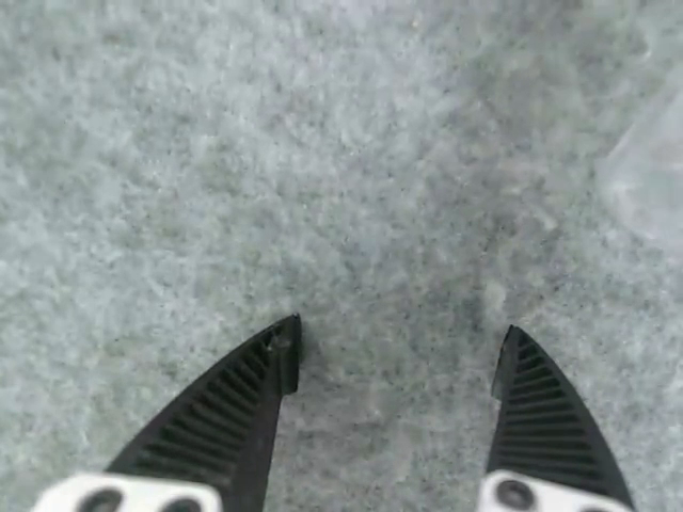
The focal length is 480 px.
In this image, the depth of the spot at column 37, row 53 is roughly 11 cm.
The estimated depth of the spot at column 423, row 420 from the camera is 13 cm.
From the viewpoint of this photo, the spot at column 59, row 491 is 7 cm away.
